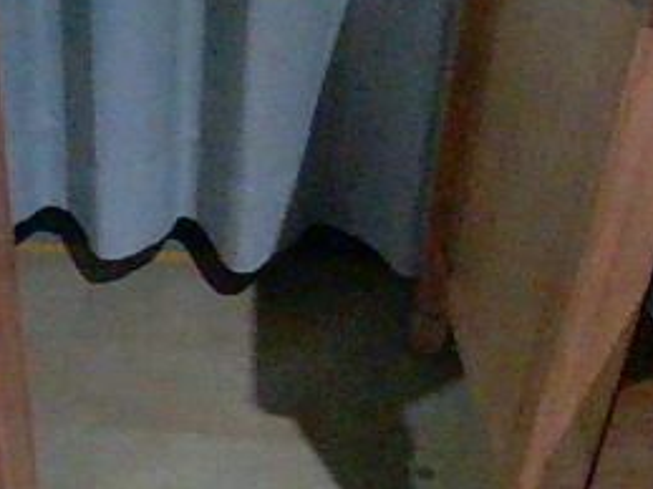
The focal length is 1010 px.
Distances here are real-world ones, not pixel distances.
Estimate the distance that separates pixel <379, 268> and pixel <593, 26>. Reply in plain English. As the crow flies, pixel <379, 268> to pixel <593, 26> is 62.4 cm.
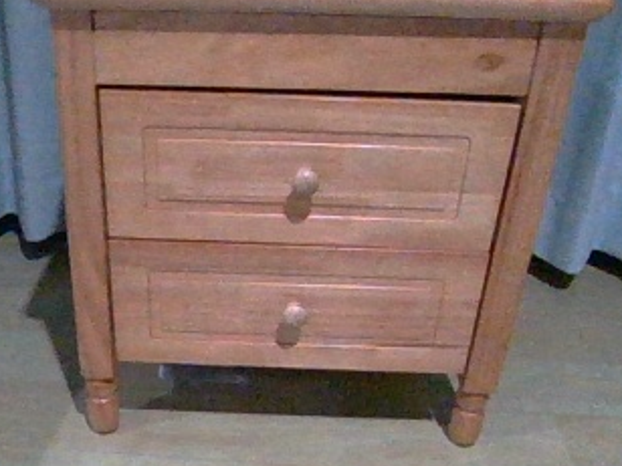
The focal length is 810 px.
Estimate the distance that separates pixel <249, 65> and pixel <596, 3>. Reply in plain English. As the crow flies, pixel <249, 65> to pixel <596, 3> is 27.3 cm.
